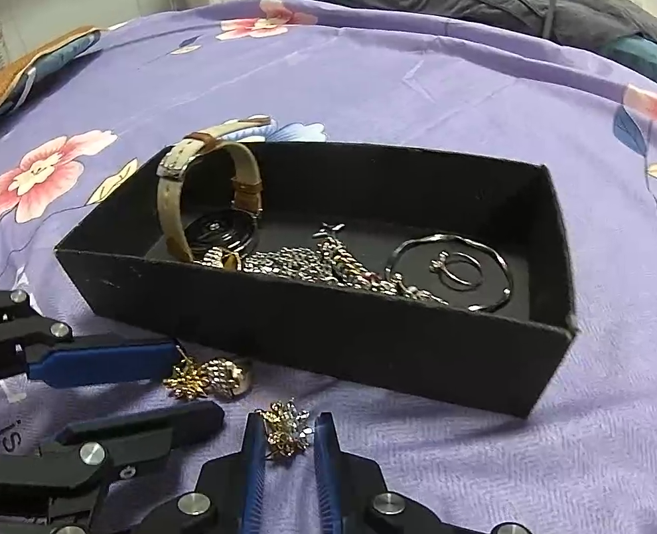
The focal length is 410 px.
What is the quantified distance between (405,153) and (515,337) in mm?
101

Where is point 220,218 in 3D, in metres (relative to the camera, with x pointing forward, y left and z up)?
(0.207, 0.056, 0.026)

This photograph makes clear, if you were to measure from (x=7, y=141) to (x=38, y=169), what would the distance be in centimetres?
17.4

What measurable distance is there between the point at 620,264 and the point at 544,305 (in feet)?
0.241

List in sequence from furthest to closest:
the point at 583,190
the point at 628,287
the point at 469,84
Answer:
the point at 469,84
the point at 583,190
the point at 628,287

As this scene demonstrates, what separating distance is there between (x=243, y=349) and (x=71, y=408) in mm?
80

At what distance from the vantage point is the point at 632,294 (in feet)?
0.467

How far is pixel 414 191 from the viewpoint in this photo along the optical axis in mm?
182

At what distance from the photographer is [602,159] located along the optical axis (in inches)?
8.95

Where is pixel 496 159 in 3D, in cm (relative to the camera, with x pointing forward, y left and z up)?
(15.8, -7.1, 4.7)

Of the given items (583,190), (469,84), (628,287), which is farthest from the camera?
(469,84)

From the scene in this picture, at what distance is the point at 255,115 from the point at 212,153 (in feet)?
0.468

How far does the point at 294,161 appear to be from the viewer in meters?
0.191

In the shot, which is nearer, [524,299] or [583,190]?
[524,299]

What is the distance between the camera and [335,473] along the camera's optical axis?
0.087m

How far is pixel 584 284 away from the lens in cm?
15.3

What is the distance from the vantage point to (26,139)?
0.379 m

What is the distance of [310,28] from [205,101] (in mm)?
267

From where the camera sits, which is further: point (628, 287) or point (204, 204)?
point (204, 204)

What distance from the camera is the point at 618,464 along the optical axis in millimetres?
91

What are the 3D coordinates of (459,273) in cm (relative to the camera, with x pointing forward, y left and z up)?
(16.8, -5.6, -0.2)

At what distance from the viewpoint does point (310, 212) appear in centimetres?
20.7

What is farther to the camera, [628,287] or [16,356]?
[628,287]
